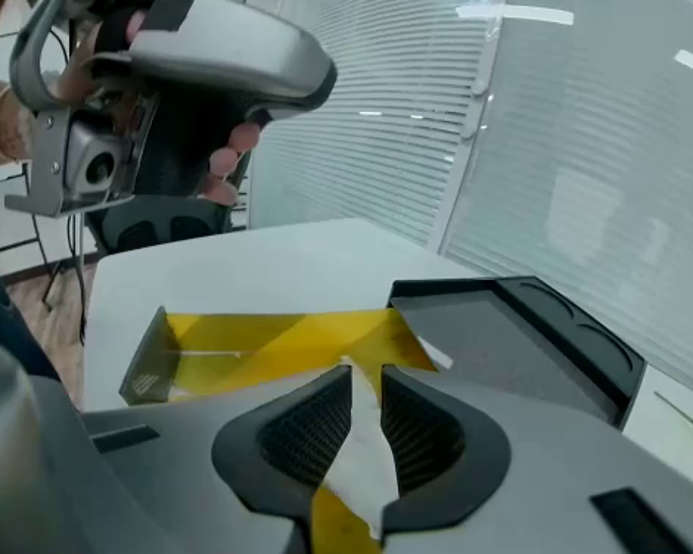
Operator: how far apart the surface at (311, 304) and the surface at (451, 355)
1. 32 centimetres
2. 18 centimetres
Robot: 2. 18 centimetres
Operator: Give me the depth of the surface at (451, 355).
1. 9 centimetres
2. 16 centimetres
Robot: 2. 16 centimetres
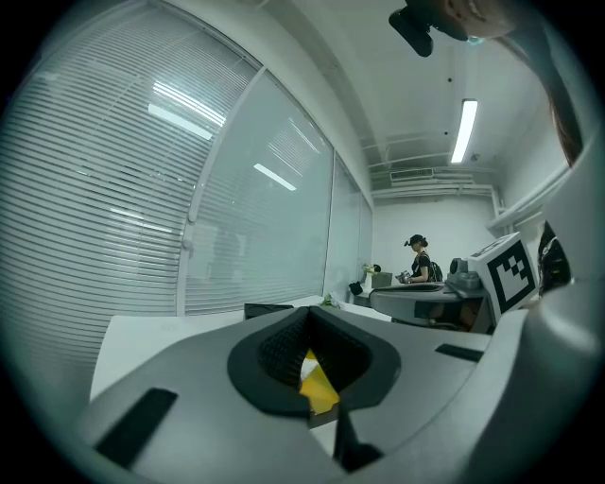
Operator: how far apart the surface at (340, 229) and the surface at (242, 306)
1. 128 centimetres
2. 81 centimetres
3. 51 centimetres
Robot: 1. 128 centimetres
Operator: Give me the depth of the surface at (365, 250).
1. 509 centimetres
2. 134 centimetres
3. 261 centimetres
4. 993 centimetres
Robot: 3. 261 centimetres
